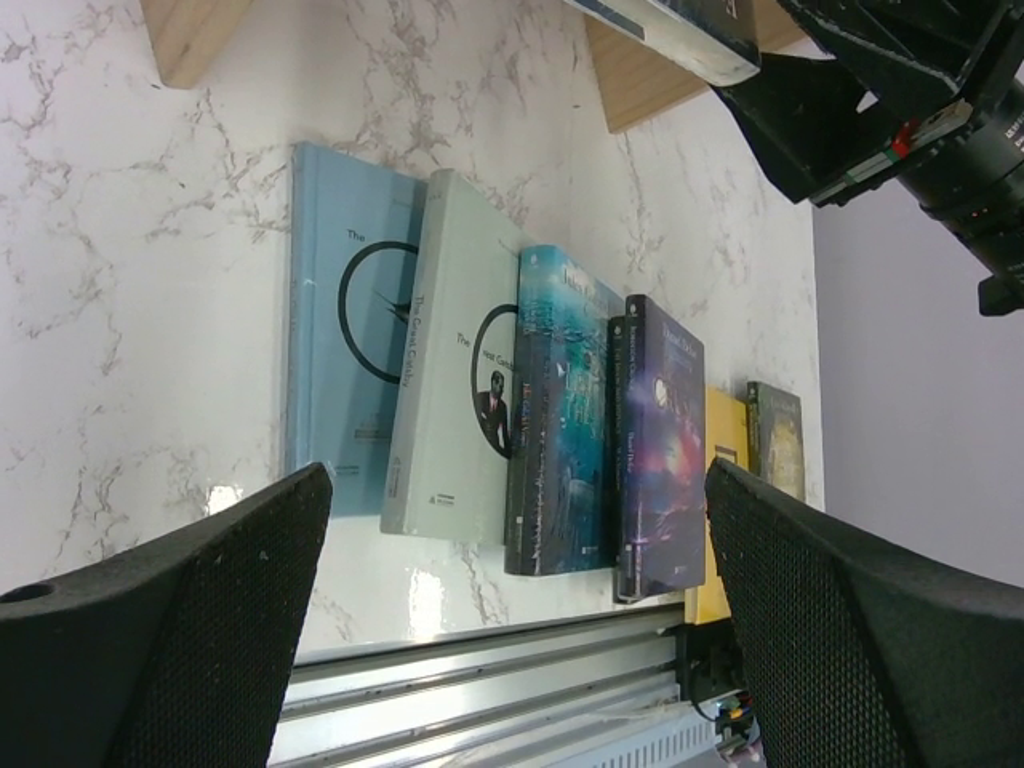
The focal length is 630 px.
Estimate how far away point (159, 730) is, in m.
0.08
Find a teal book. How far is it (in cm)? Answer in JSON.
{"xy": [357, 212], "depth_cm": 37.7}
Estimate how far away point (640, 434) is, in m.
0.44
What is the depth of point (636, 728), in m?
0.52
